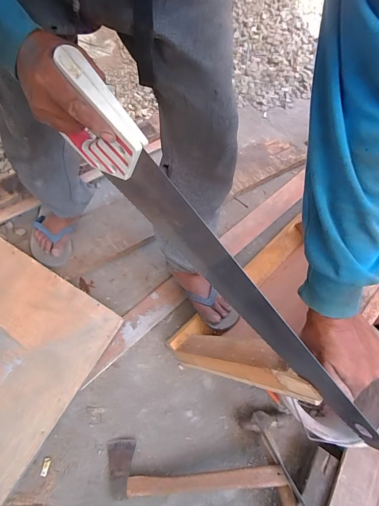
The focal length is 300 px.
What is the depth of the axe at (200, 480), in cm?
59.9
